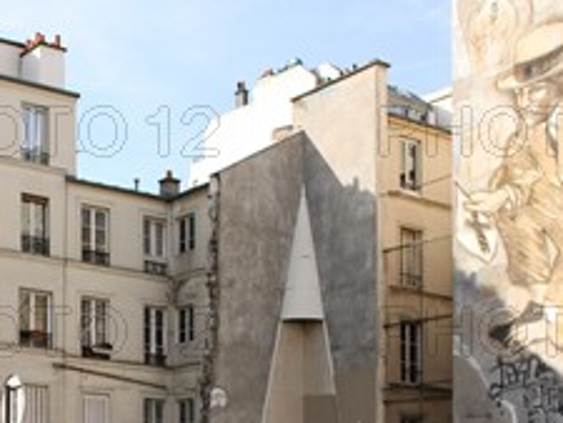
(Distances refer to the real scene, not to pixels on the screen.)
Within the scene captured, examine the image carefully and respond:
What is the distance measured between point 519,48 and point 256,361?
9139mm

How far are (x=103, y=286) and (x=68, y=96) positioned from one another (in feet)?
14.7

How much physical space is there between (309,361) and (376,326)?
2284mm

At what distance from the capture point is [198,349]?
32.7 m

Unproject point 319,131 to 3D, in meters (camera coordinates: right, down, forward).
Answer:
(0.84, -1.83, 32.88)

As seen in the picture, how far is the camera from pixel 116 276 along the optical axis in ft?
108

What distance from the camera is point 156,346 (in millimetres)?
33379

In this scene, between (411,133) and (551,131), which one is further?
(411,133)

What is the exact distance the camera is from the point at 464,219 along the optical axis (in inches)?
1123

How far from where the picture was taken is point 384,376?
30.6 m

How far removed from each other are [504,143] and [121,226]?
32.1ft

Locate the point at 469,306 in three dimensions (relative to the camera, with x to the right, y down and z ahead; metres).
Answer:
(3.61, 1.84, 28.23)

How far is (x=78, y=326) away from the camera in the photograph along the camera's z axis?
105 feet

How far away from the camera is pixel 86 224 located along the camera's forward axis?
32706 millimetres

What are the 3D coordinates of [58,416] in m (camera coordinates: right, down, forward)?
(-4.88, 4.51, 31.00)

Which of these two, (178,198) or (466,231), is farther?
(178,198)

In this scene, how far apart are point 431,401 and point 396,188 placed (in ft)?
15.4

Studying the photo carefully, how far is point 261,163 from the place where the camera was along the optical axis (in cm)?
3264

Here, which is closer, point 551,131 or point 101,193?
point 551,131

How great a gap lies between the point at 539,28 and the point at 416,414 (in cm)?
895

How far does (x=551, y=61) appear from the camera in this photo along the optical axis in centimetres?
2714
